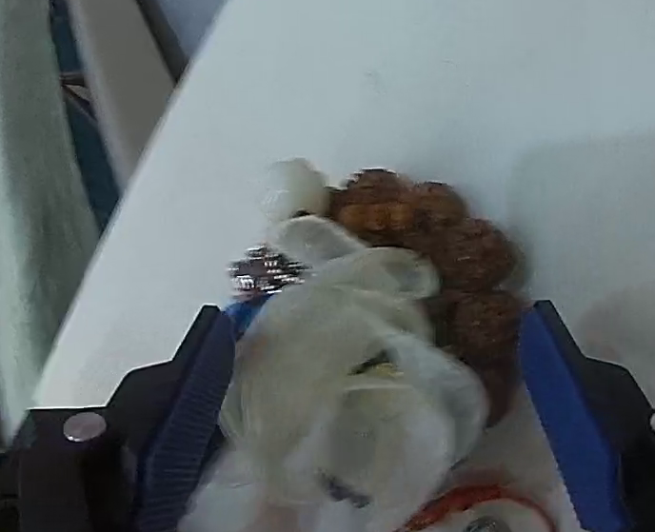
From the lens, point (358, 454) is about 12.7 cm away.
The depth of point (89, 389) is 33.5 cm.
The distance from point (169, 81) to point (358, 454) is 90.4 cm.
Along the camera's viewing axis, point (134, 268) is 29.4 cm out.
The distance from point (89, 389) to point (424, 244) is 26.7 cm.
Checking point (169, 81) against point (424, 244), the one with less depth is point (424, 244).
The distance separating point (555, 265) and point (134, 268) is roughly 22.1 cm.
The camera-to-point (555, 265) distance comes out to 13.8 cm.
